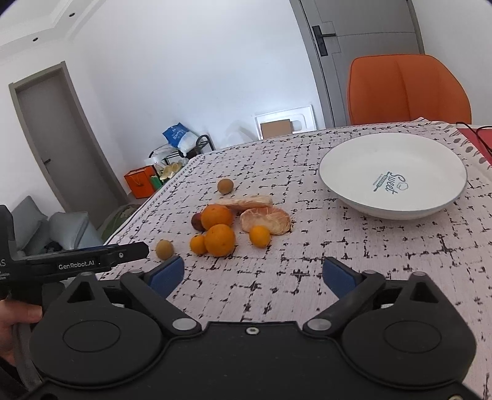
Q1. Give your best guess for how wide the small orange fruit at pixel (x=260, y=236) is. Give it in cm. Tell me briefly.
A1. Somewhere near 2.5cm.

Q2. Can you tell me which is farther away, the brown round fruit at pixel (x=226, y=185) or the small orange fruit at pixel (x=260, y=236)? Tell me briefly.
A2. The brown round fruit is more distant.

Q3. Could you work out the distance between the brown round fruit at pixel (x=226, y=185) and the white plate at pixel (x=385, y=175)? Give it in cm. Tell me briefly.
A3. About 25.0cm apart.

